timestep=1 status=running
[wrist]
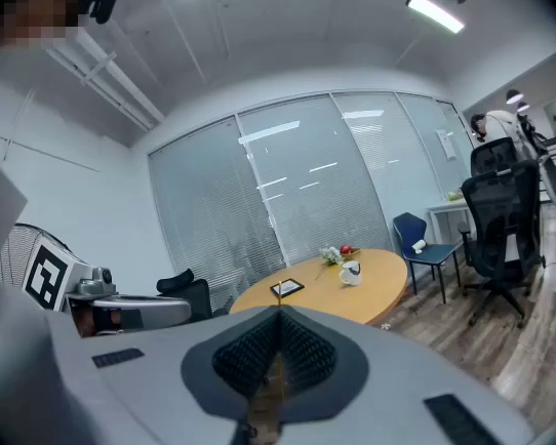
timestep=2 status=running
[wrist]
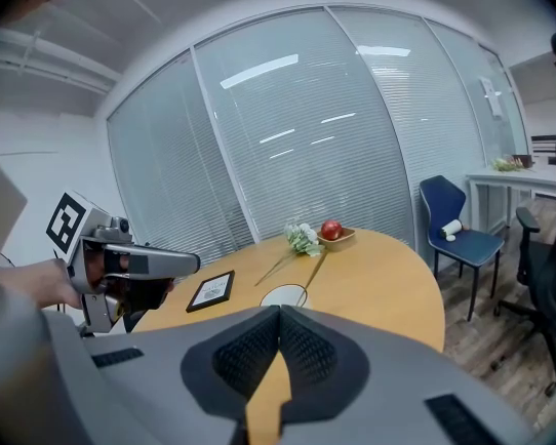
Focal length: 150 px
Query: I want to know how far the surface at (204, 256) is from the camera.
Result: 1.09 metres
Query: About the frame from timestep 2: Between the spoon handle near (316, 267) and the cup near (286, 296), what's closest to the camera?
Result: the cup
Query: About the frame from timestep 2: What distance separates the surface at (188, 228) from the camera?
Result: 1.05 metres
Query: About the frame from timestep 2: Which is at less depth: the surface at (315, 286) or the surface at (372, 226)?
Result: the surface at (315, 286)
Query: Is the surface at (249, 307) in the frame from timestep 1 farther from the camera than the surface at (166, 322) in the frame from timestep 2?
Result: yes
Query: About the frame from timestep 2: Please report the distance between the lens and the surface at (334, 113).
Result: 0.81 metres
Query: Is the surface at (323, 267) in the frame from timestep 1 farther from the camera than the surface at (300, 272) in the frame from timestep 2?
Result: yes
